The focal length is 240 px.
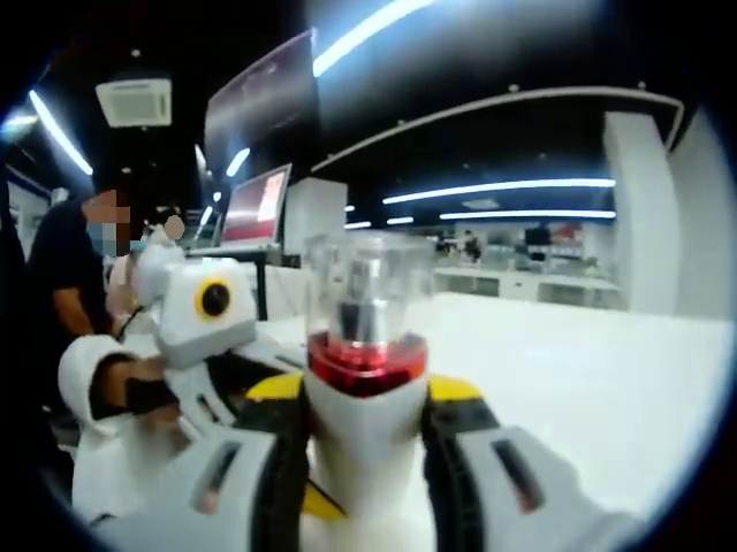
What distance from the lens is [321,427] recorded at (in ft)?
0.259

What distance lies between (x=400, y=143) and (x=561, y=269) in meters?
3.830

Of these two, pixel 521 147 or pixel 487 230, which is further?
pixel 487 230

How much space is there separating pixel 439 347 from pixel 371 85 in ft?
9.373

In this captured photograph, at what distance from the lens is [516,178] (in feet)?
12.687

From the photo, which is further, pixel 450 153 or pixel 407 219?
pixel 407 219

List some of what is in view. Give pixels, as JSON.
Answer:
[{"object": "table", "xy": [599, 380]}]

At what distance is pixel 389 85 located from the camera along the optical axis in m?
2.115

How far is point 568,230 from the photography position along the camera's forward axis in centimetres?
352.3

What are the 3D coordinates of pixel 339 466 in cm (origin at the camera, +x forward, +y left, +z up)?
(7.9, 1.2, -8.4)

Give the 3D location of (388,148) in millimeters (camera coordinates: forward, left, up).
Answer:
(3809, -385, 2171)

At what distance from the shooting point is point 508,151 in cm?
301.0

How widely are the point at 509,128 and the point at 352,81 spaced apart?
2.116 meters

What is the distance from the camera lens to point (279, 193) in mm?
657

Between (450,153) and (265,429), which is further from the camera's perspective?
(450,153)

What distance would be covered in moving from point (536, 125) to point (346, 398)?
3.602 m

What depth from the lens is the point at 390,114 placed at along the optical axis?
8.917 ft

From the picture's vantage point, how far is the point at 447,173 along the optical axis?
440.9 cm
